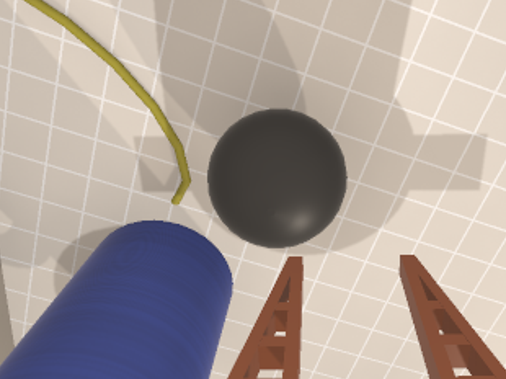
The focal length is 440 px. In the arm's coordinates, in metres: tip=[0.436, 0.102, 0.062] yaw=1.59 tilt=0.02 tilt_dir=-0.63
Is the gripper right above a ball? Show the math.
Ball: at (276, 178)
Spot straight below the gripper: (343, 197)
Offset right in the picture ≈ -0.024 m
Offset up in the picture ≈ 0.016 m
Picture right, in the arm's axes = (cos(yaw), sin(yaw)) = (cos(1.59), sin(1.59)) = (-0.019, 1.000)
Picture up, in the arm's axes = (-sin(yaw), cos(yaw)) = (-1.000, -0.019)
Move = offset right · picture right + offset up · picture up = -0.024 · (-0.019, 1.000) + 0.016 · (-1.000, -0.019) = (-0.016, -0.024) m
New position = tip + move = (0.436, 0.102) + (-0.016, -0.024) = (0.420, 0.078) m
Length of the move = √((-0.016)² + (-0.024)²) = 0.029 m
Lined up (within 0.02 m)? 0.029 ≥ 0.02, so no
